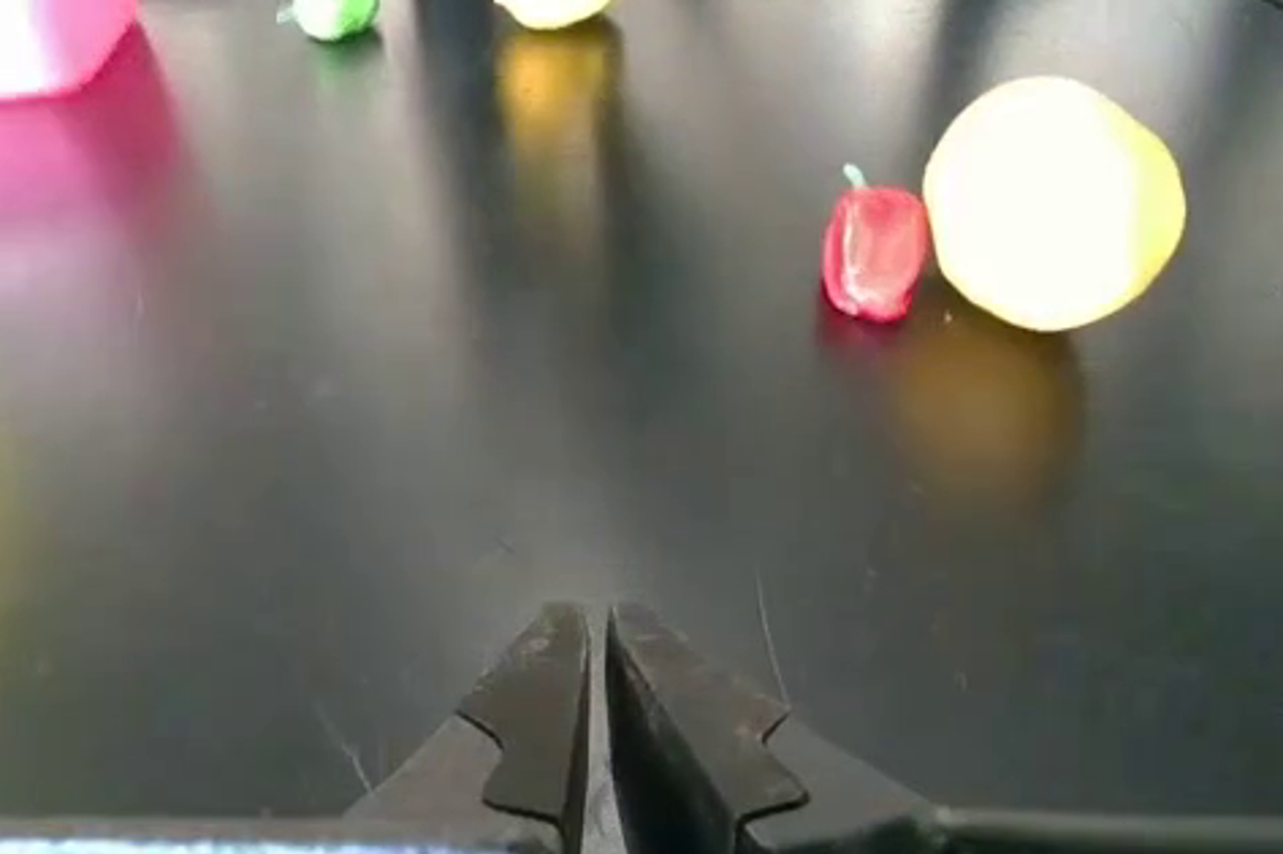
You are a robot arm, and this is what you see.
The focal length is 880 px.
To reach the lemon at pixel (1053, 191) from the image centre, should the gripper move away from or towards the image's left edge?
away from

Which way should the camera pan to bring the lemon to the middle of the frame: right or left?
right

